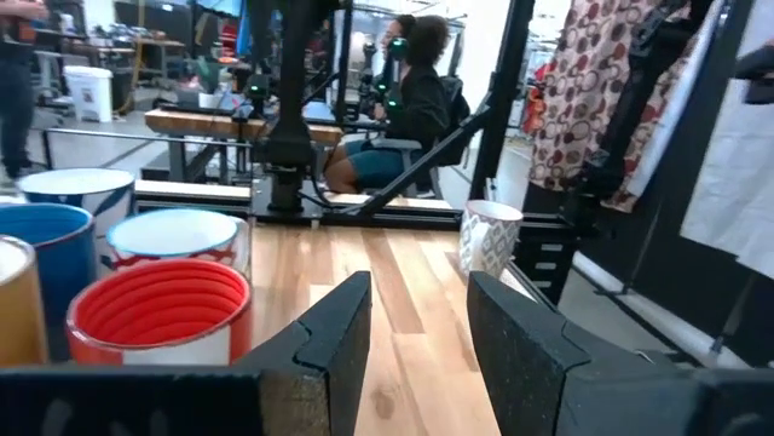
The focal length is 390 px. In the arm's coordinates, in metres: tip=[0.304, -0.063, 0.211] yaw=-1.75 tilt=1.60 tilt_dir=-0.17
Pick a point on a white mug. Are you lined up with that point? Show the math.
White mug: pixel (167, 234)
Spot straight below the gripper: below the image
Error right in the image ≈ -0.164 m
Error up in the image ≈ 0.162 m
Image right, in the arm's axes = (cos(yaw), sin(yaw)) = (cos(-1.75), sin(-1.75)) = (-0.178, -0.984)
Image up, in the arm's axes = (-sin(yaw), cos(yaw)) = (0.984, -0.178)
Move = error right × image right + error up × image up = -0.164 × (-0.178, -0.984) + 0.162 × (0.984, -0.178) = (0.189, 0.133) m
Goal = tip + move = (0.304, -0.063) + (0.189, 0.133) = (0.493, 0.070) m
Distance to move = √(0.189² + 0.133²) = 0.231 m
Lined up (within 0.02 m)? 0.231 ≥ 0.02, so no
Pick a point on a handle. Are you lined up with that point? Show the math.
Handle: pixel (240, 236)
Spot straight below the gripper: below the image
Error right in the image ≈ -0.121 m
Error up in the image ≈ 0.189 m
Image right, in the arm's axes = (cos(yaw), sin(yaw)) = (cos(-1.75), sin(-1.75)) = (-0.178, -0.984)
Image up, in the arm's axes = (-sin(yaw), cos(yaw)) = (0.984, -0.178)
Move = error right × image right + error up × image up = -0.121 × (-0.178, -0.984) + 0.189 × (0.984, -0.178) = (0.208, 0.085) m
Goal = tip + move = (0.304, -0.063) + (0.208, 0.085) = (0.512, 0.022) m
Distance to move = √(0.208² + 0.085²) = 0.225 m
Lined up (within 0.02 m)? 0.225 ≥ 0.02, so no
